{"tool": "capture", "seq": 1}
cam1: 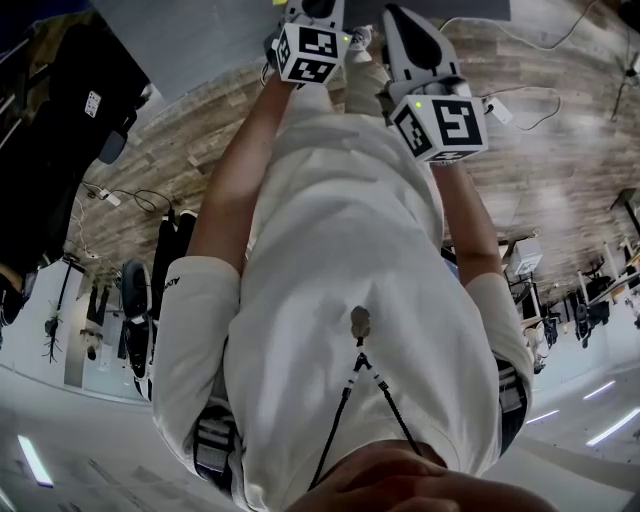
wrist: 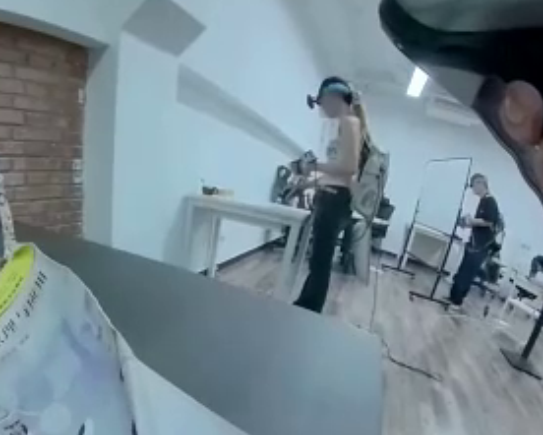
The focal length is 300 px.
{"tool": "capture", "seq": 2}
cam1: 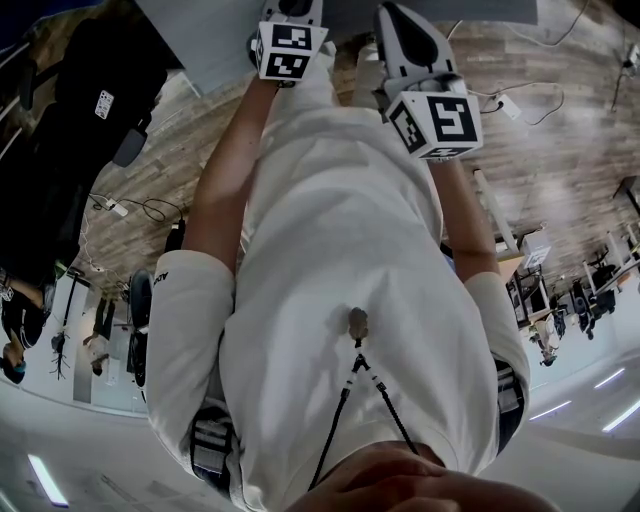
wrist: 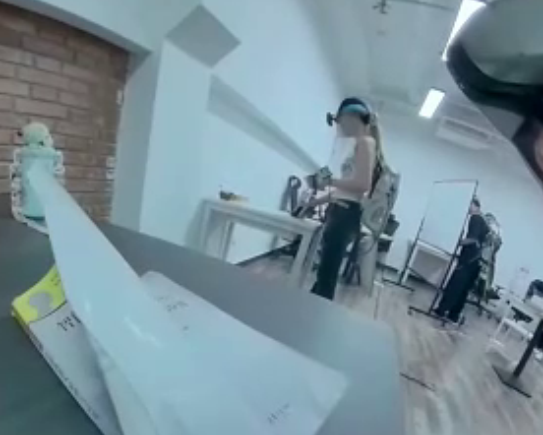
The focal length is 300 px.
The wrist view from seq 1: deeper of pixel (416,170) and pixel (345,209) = pixel (416,170)
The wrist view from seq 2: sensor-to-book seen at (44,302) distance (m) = 0.22
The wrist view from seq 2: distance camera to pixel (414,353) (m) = 2.64
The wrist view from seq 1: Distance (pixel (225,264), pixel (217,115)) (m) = 1.64
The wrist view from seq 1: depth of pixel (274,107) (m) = 3.55
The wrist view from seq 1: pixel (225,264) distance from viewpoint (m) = 3.45
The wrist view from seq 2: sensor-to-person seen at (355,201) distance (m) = 2.22
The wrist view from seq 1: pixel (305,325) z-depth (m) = 0.38
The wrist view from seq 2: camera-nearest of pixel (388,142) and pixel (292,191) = pixel (292,191)
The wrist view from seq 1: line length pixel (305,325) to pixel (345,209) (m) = 1.78
